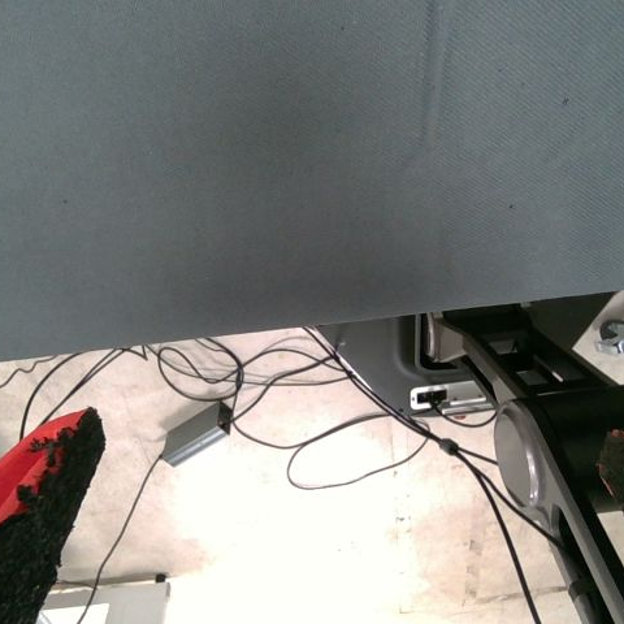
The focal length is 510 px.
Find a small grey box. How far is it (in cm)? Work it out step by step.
Position in the image: (208, 425)
Edge pixels: (163, 456), (231, 412)
Apparent size = sqrt((231 - 163)^2 + (456 - 412)^2) = 81 px
Real size: about 22.0 cm
Depth = focal length * real size / apparent size = 510 * 22.0 / 81 = 138.5 cm
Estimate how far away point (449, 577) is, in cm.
198.1
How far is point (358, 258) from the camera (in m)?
0.193
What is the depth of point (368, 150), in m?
0.171
